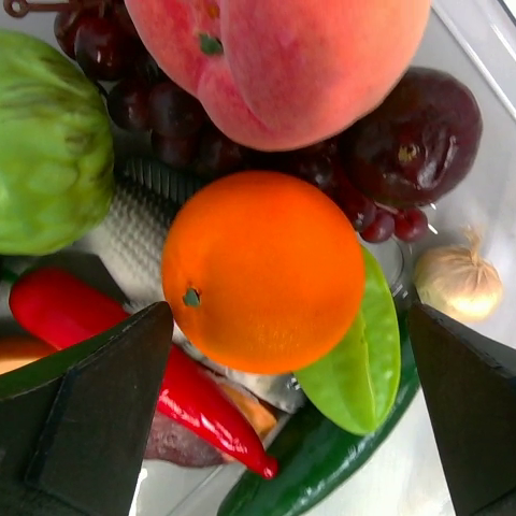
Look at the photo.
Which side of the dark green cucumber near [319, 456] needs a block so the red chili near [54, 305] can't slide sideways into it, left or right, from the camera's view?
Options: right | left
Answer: left
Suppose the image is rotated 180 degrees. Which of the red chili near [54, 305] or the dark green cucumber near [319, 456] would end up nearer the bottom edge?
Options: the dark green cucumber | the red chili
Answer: the red chili
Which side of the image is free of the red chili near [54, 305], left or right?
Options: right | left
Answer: right
